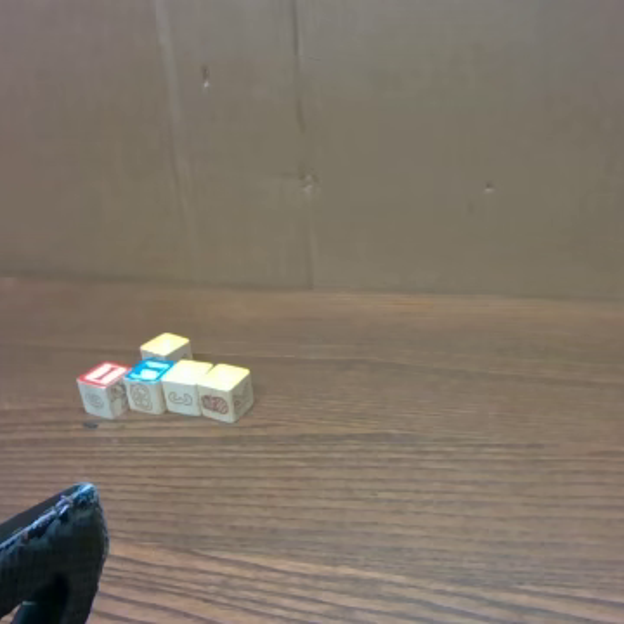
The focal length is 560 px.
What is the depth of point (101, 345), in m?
0.541
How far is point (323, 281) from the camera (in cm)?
65.1
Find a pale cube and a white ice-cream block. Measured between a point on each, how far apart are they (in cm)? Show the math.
Pale cube: at (167, 347), depth ≈ 47.3 cm
White ice-cream block: at (103, 382), depth ≈ 42.5 cm
Difference across the image ≈ 3.9 cm
Depth difference = 47.3 − 42.5 = 4.8 cm
Distance = √(difference across the image² + depth difference²) = √(3.9² + 4.8²) = 6.2 cm
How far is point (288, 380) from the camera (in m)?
0.477
